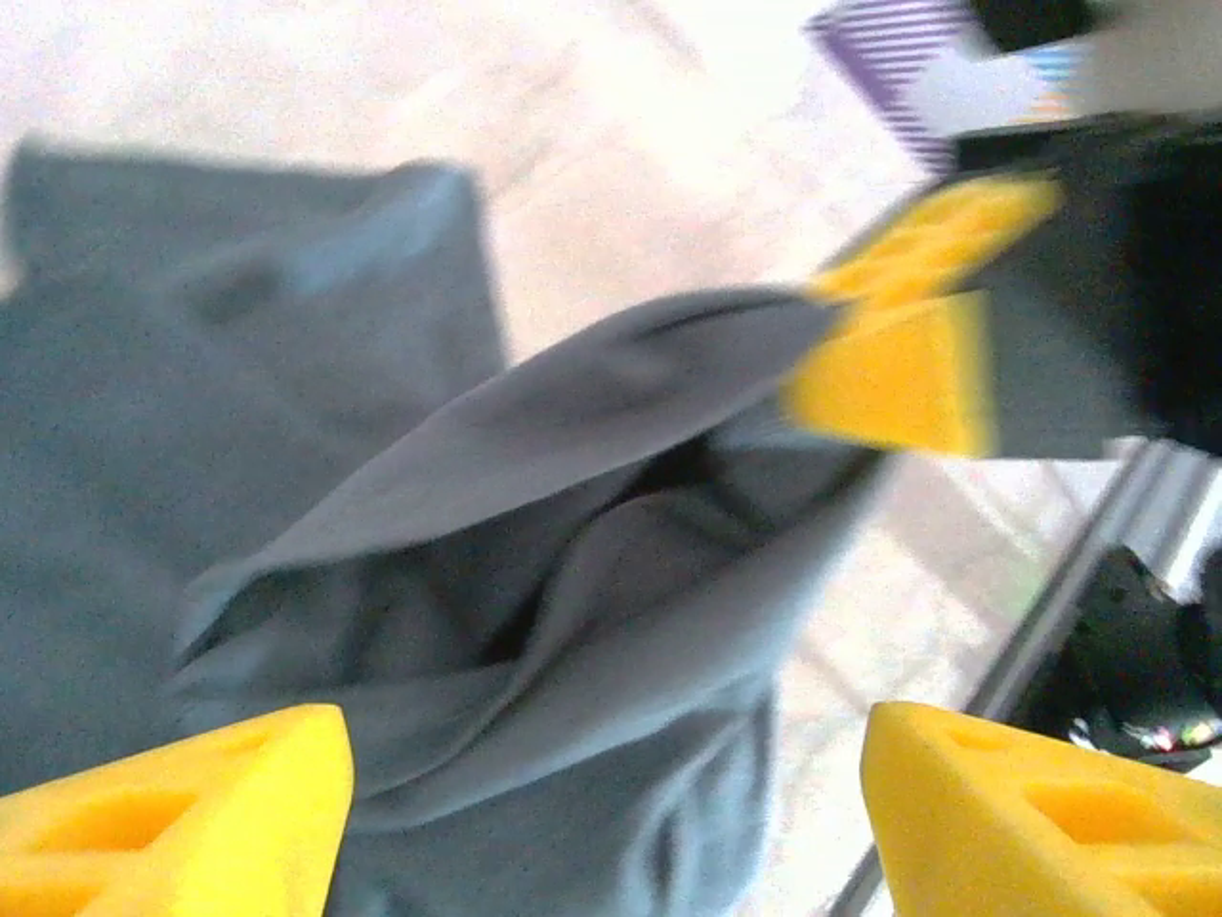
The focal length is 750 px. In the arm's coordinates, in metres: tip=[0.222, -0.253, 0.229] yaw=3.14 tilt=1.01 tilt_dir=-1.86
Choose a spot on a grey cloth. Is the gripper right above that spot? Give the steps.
Grey cloth: at (235, 352)
Going straight down, the gripper lands at: (366, 822)
Error right in the image ~ -0.075 m
Error up in the image ~ 0.167 m
Image right, in the arm's axes = (cos(yaw), sin(yaw)) = (cos(3.14), sin(3.14)) = (-1.000, 0.002)
Image up, in the arm's axes = (-sin(yaw), cos(yaw)) = (-0.002, -1.000)
Move = error right * image right + error up * image up = -0.075 * (-1.000, 0.002) + 0.167 * (-0.002, -1.000) = (0.075, -0.167) m
Goal = tip + move = (0.222, -0.253) + (0.075, -0.167) = (0.297, -0.420) m
Length of the move = sqrt(0.075**2 + (-0.167)**2) = 0.183 m
Lined up (within 0.02 m)? 0.183 >= 0.02, so no
